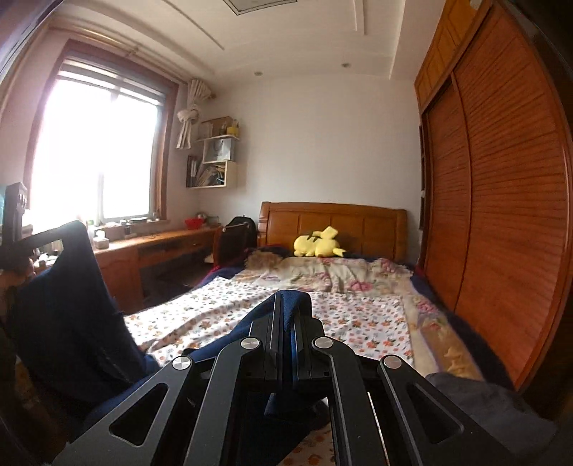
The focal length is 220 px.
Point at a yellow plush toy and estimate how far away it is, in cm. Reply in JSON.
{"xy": [321, 243], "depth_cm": 195.2}
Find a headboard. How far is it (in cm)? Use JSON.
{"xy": [369, 230], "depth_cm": 199.6}
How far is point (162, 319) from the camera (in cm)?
87.6
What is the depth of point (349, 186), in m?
2.096
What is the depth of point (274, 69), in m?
1.898
